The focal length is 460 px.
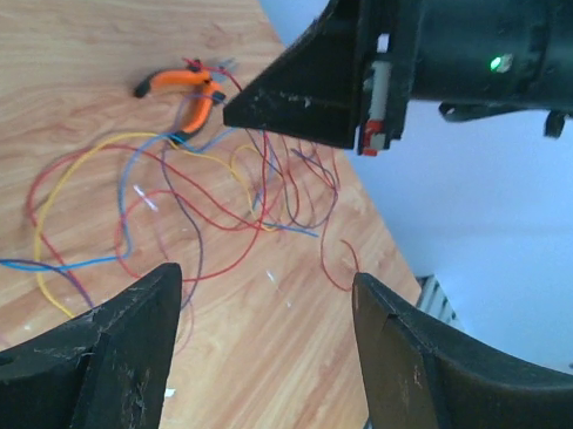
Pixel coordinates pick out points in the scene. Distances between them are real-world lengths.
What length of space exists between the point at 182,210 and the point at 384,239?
0.366 metres

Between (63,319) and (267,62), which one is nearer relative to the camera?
(63,319)

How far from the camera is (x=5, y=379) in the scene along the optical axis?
53 mm

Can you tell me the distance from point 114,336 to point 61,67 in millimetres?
316

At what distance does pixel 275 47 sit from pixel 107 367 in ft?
1.998

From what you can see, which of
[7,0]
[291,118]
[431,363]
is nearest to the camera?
[431,363]

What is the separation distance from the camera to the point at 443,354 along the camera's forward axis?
0.265 feet

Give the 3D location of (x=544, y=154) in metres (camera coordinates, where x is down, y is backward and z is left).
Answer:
(-0.082, -0.634, -0.350)

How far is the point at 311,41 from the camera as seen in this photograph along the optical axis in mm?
235

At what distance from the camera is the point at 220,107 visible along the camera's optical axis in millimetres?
478

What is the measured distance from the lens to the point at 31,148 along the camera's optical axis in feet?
0.962

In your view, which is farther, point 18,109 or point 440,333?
point 18,109

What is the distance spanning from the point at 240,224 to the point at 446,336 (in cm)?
34.5

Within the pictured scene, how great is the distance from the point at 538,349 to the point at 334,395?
18.28 inches

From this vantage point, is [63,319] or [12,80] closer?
[63,319]

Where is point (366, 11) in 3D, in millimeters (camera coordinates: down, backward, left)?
(-92, -210, -36)

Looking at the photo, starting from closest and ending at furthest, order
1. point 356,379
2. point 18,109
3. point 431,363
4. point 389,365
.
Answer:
point 431,363 < point 389,365 < point 18,109 < point 356,379

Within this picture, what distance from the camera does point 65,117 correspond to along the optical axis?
32.3 cm

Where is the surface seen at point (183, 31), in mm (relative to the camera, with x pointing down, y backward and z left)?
(-193, -479, 108)

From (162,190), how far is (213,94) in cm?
12.2

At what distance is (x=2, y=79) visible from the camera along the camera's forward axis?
29.6cm

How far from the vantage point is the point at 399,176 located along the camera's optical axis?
728mm

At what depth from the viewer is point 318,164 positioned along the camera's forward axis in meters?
0.595
